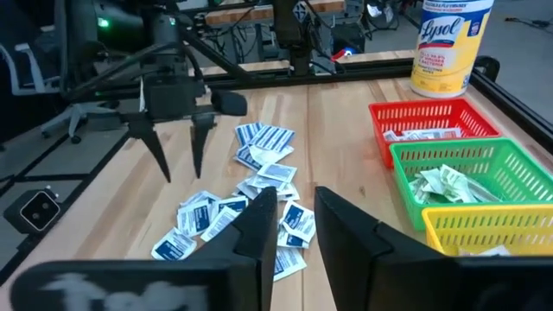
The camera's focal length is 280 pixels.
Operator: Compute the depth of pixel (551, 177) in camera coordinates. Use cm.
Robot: 29.8
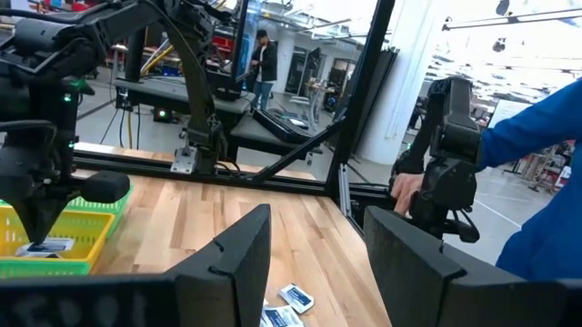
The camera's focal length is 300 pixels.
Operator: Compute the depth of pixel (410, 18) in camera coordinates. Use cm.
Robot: 344.7
